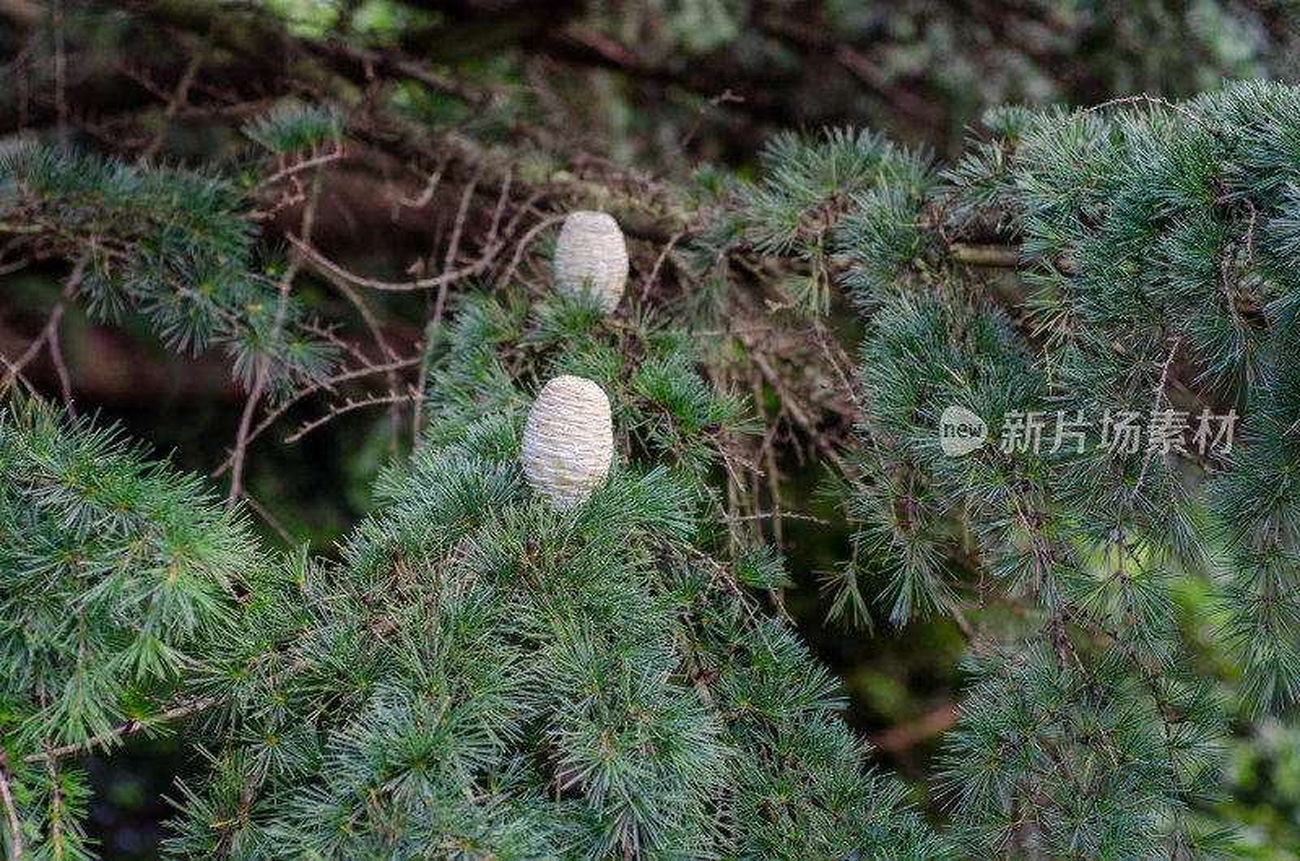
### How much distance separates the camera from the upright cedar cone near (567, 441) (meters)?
0.666

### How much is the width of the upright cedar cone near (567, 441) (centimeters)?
5.6

